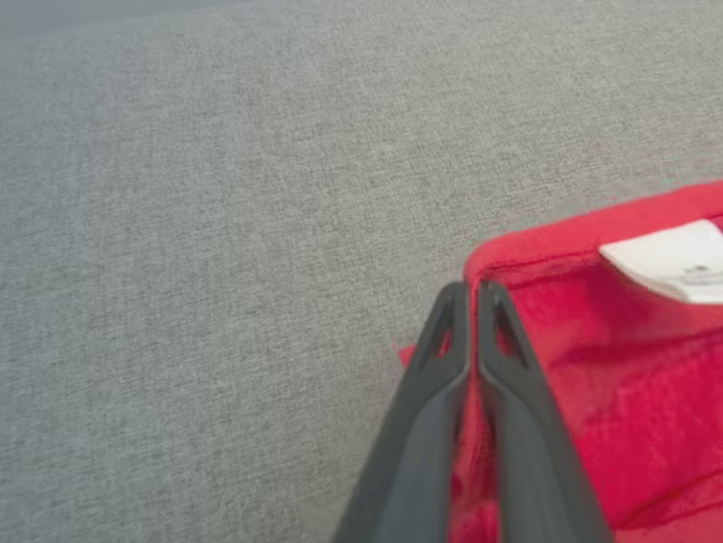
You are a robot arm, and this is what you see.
### Of point (173, 201) and point (489, 25), which one is farther from the camera?
point (489, 25)

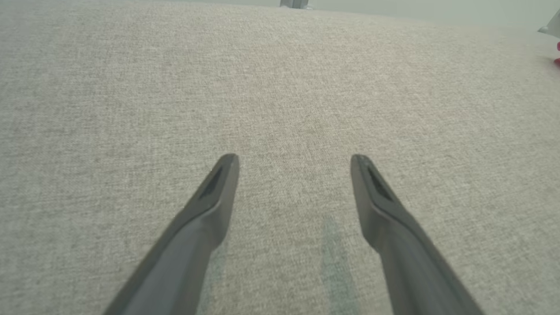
### Of point (354, 96) and point (493, 17), which one is farther from the camera?
point (493, 17)

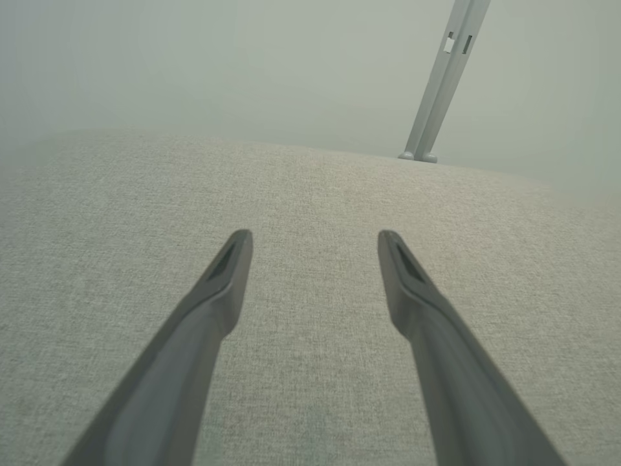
### Of point (571, 18) and point (85, 342), which one is farther from the camera?
point (571, 18)

